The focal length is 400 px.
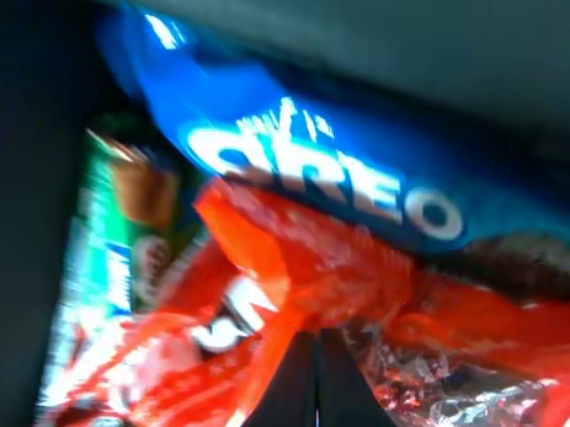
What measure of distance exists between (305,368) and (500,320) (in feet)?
0.215

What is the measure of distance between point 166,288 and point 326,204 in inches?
2.45

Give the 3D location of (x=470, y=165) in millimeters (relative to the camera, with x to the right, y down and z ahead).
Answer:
(50, -13, 104)

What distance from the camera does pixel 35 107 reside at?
4.33 inches

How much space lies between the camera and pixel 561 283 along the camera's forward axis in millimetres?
104

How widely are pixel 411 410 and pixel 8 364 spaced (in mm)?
128

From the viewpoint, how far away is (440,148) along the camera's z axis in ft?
0.349

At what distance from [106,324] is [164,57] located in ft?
0.309

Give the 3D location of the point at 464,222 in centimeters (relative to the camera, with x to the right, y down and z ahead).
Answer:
(4.9, 0.2, 10.6)

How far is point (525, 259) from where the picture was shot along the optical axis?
0.105 m

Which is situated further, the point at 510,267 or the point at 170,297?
the point at 170,297

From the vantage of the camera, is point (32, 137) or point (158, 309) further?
point (158, 309)

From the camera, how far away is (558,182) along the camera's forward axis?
10.3 centimetres

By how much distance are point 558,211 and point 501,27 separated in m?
0.060

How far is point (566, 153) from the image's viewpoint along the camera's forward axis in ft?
0.408

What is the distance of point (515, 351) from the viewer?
10.3 centimetres

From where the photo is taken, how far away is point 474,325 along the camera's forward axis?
0.108m

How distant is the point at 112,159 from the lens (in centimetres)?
13.4

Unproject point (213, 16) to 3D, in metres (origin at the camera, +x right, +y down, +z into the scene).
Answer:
(-0.021, -0.059, 0.121)
